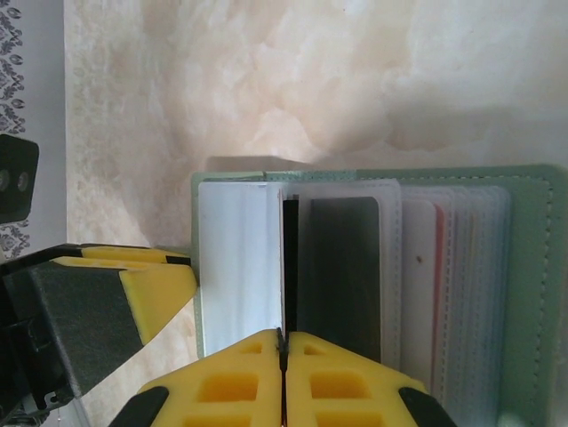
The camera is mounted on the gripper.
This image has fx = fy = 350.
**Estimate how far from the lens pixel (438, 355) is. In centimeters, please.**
8.0 cm

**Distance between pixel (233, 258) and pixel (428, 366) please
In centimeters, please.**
10.0 cm

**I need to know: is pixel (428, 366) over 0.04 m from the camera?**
Yes

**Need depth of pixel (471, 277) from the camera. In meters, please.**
0.078 m

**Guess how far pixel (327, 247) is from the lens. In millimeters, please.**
112 mm

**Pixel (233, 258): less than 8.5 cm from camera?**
No

